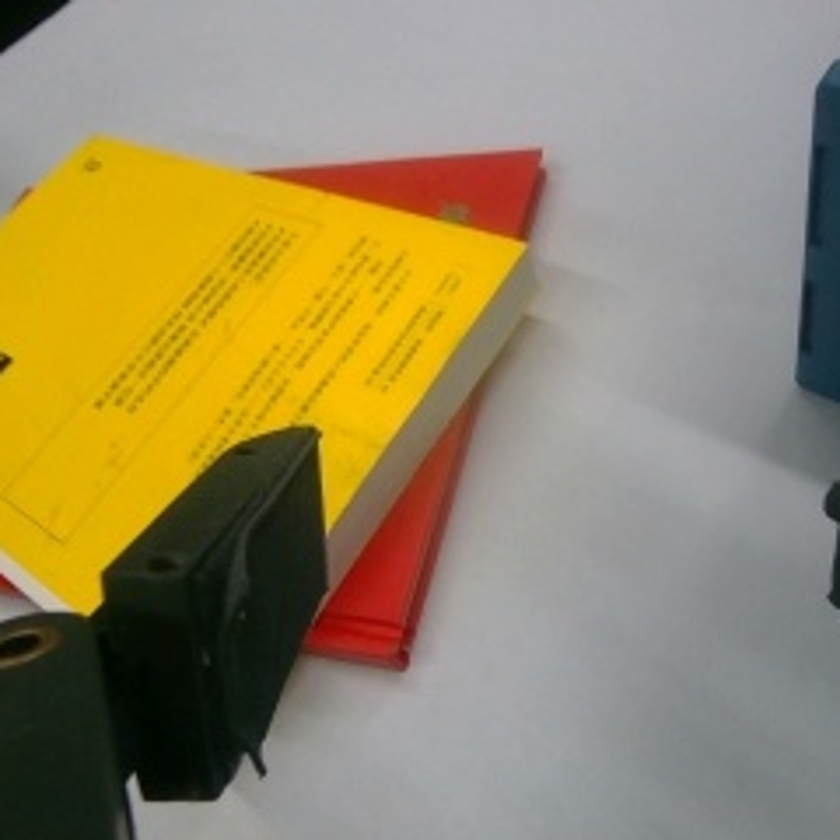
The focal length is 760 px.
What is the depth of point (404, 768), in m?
0.174
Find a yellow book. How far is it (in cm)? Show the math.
Pixel: (194, 306)
Endpoints: (6, 572), (326, 196)
Size in the image = √((326 − 6)² + (572 − 196)²) = 494 px
Actual size ≈ 14.1 cm
Distance from the camera = focal length × actual size ÷ size in the image = 760 × 14.1 ÷ 494 = 21.7 cm
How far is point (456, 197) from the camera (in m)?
0.255
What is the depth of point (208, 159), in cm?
33.2
